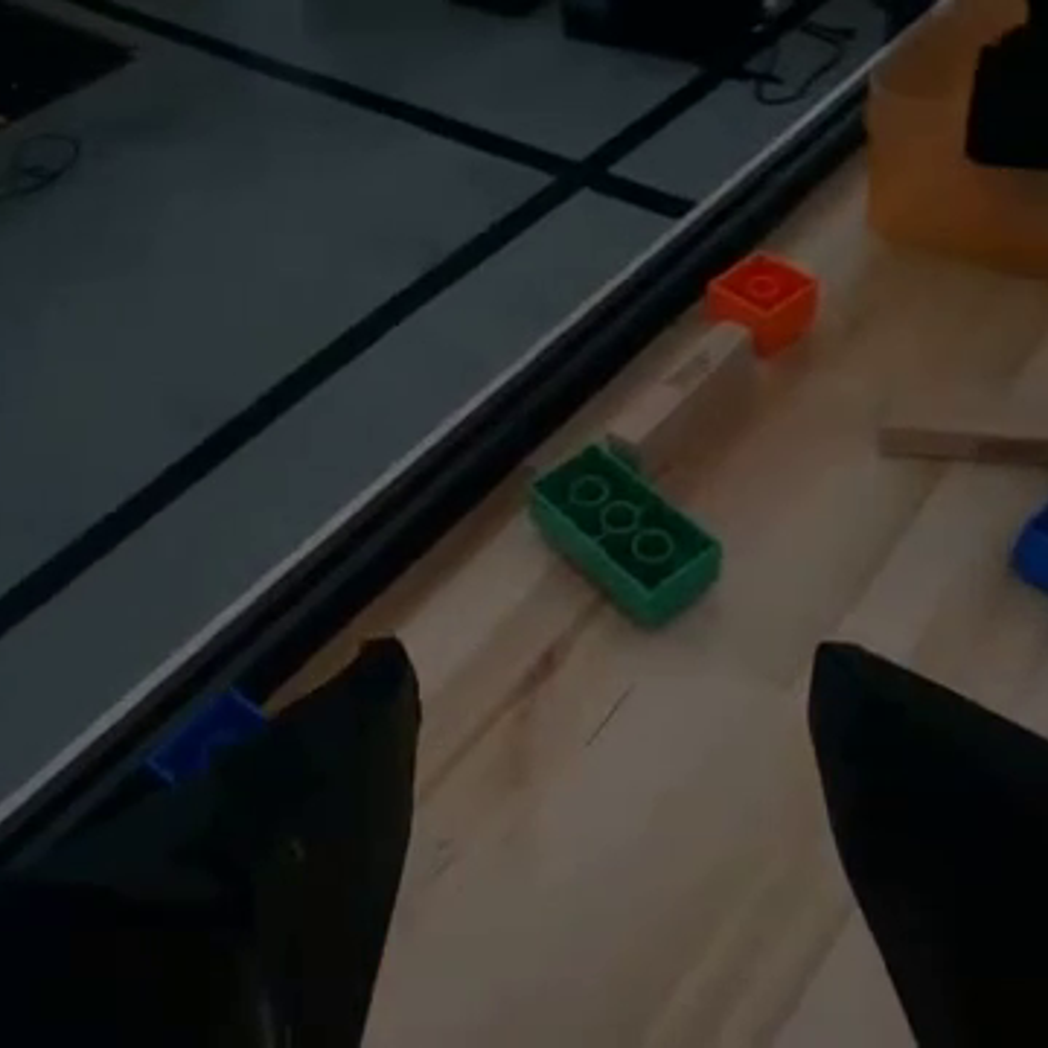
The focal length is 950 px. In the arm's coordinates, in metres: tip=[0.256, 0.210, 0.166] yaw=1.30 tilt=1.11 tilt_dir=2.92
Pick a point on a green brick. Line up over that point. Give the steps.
Green brick: pixel (627, 537)
Spot straight below the gripper: below the image
Gap right in the image ~ 0.002 m
Gap up in the image ~ 0.150 m
Image right, in the arm's axes = (cos(yaw), sin(yaw)) = (cos(1.30), sin(1.30)) = (0.267, 0.964)
Image up, in the arm's axes = (-sin(yaw), cos(yaw)) = (-0.964, 0.267)
Move = gap right * image right + gap up * image up = 0.002 * (0.267, 0.964) + 0.150 * (-0.964, 0.267) = (-0.144, 0.042) m
Goal = tip + move = (0.256, 0.210) + (-0.144, 0.042) = (0.112, 0.252) m
Distance to move = sqrt((-0.144)**2 + 0.042**2) = 0.150 m
Lined up before the move (within 0.02 m)? 0.150 >= 0.02, so no
